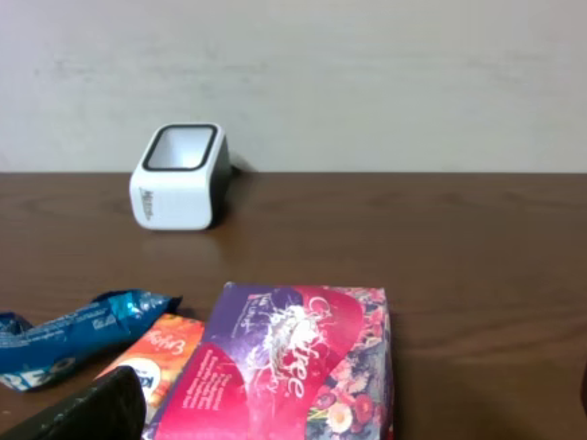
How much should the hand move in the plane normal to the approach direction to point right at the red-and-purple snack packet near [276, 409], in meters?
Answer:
It's 0.038 meters left and 0.098 meters down.
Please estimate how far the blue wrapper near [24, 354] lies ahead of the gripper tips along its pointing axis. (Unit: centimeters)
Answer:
Estimated 14.5 centimeters.
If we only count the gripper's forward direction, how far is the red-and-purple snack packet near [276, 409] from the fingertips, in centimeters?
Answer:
Approximately 9.1 centimeters.
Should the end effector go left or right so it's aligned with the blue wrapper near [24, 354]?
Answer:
Left, I think.
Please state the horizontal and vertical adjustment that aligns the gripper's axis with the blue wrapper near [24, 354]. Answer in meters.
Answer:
You'd move 0.207 meters left and 0.110 meters down.
